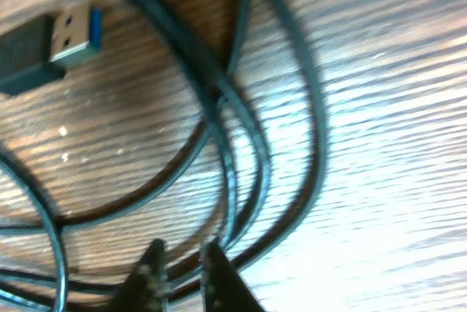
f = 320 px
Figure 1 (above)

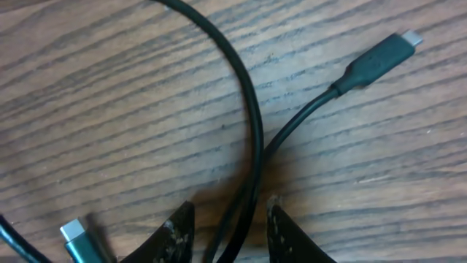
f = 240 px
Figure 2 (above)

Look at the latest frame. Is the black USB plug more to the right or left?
right
